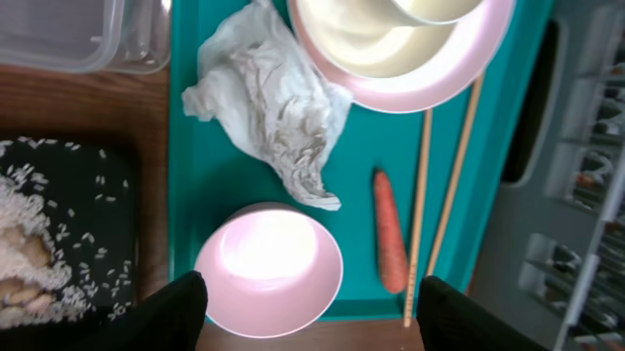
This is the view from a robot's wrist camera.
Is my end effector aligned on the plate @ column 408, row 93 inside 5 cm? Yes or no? no
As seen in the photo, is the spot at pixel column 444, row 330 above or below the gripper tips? The spot at pixel column 444, row 330 appears below the gripper tips in the photo.
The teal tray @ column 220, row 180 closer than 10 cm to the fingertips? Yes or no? no
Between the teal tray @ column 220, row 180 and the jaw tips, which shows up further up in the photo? In the photo, the teal tray @ column 220, row 180 appears further up.
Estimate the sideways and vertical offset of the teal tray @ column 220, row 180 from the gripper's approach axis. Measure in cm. The sideways and vertical offset from the gripper's axis to the teal tray @ column 220, row 180 is 7.9 cm to the left and 5.0 cm down.
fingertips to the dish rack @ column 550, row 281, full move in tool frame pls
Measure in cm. In the end effector's own frame, reaching the dish rack @ column 550, row 281 takes a move of 21.0 cm to the right, 13.4 cm down and 13.9 cm forward.
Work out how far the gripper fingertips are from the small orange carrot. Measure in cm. The gap from the gripper tips to the small orange carrot is around 22.0 cm.
